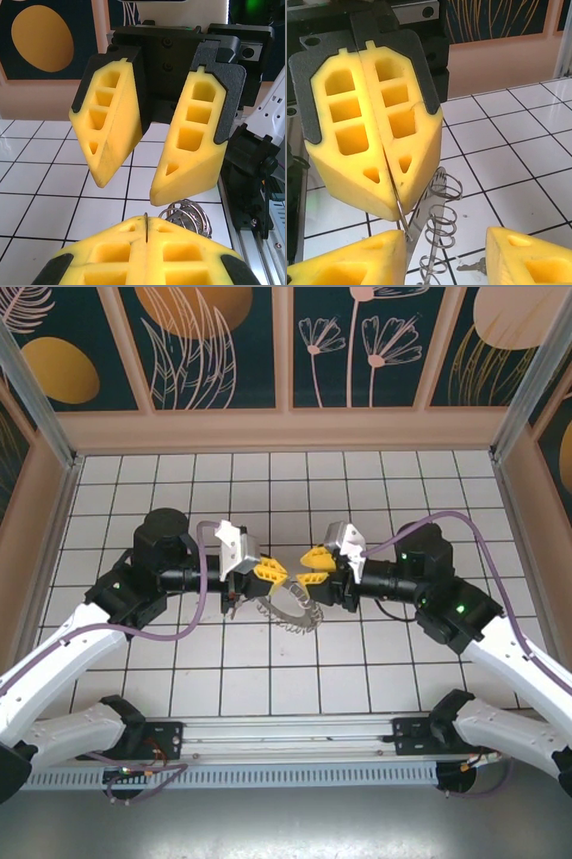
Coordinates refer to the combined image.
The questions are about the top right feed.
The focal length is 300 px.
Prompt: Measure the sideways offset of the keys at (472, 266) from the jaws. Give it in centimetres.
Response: right 4.5 centimetres

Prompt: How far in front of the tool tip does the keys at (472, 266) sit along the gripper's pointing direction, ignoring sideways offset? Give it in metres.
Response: 0.217 metres

